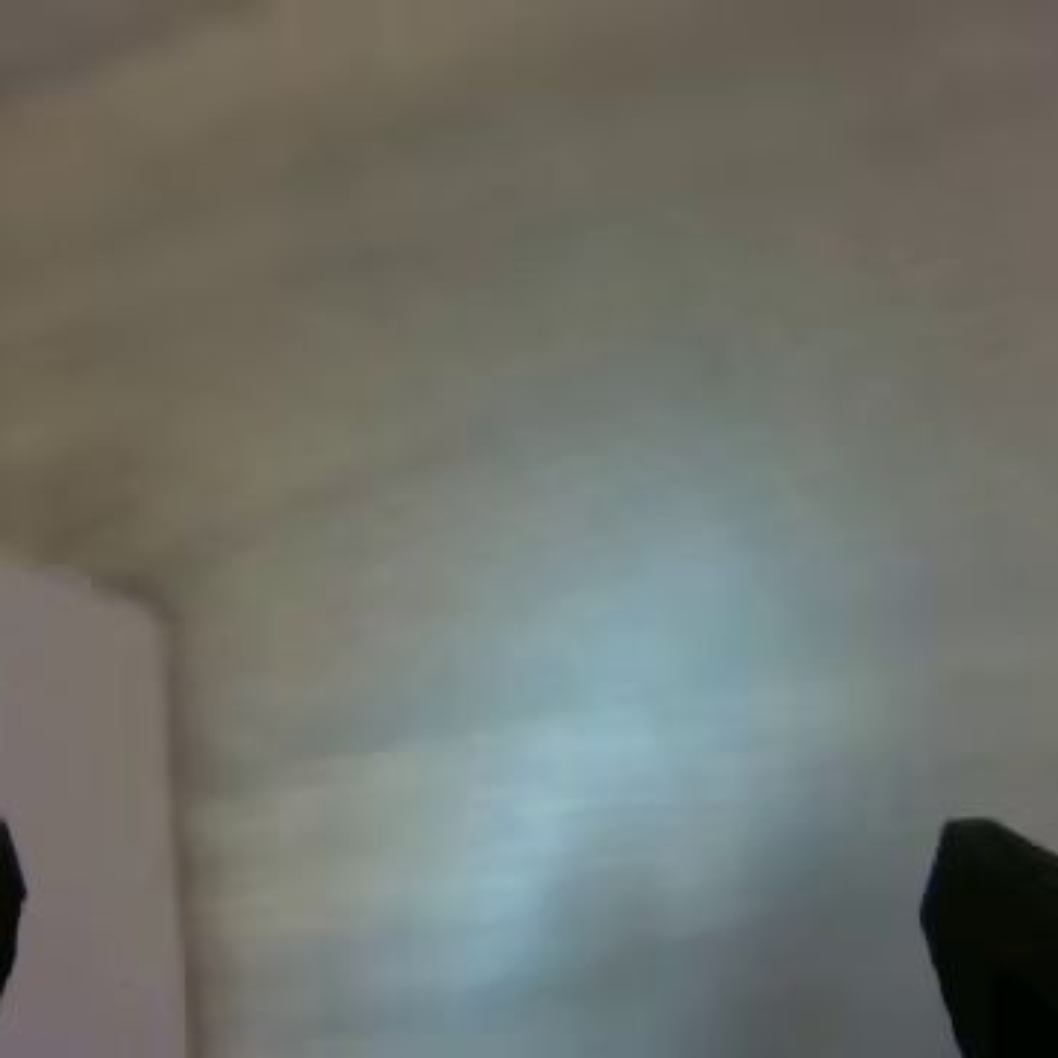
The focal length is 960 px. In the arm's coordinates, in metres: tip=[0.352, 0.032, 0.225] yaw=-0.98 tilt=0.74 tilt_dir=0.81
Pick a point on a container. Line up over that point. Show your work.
Container: pixel (72, 768)
Where the gripper would land: (601, 832)
Gap right in the picture: about -0.159 m
Gap up in the picture: about 0.018 m
Picture right, in the arm's axes = (cos(yaw), sin(yaw)) = (cos(-0.98), sin(-0.98)) = (0.557, -0.830)
Picture up, in the arm's axes = (-sin(yaw), cos(yaw)) = (0.830, 0.557)
Move = gap right * picture right + gap up * picture up = -0.159 * (0.557, -0.830) + 0.018 * (0.830, 0.557) = (-0.074, 0.142) m
Target = tip + move = (0.352, 0.032) + (-0.074, 0.142) = (0.278, 0.174) m
Distance to move = sqrt((-0.074)^2 + 0.142^2) = 0.160 m
Already lined up (within 0.02 m)? 0.160 >= 0.02, so no
